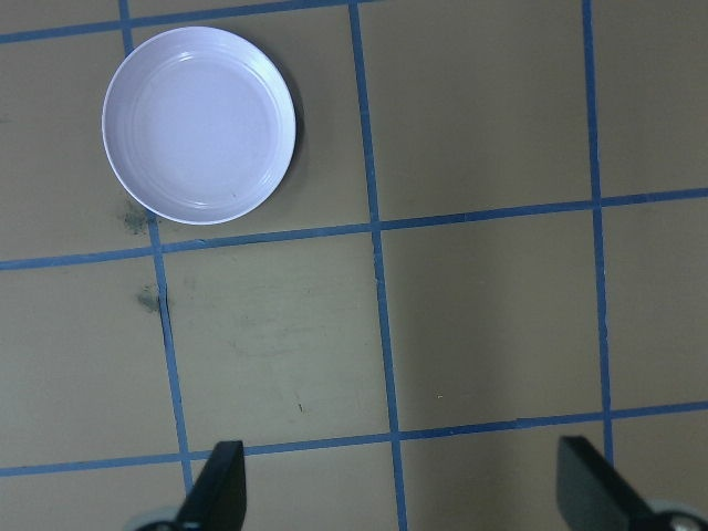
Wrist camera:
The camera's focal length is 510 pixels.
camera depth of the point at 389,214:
0.556 m
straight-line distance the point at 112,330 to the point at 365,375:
0.287 m
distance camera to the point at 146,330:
0.569 m
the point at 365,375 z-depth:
0.573 m
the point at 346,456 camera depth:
0.582 m
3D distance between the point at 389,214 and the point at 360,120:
0.105 m
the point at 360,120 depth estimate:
0.546 m
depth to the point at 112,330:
0.569 m
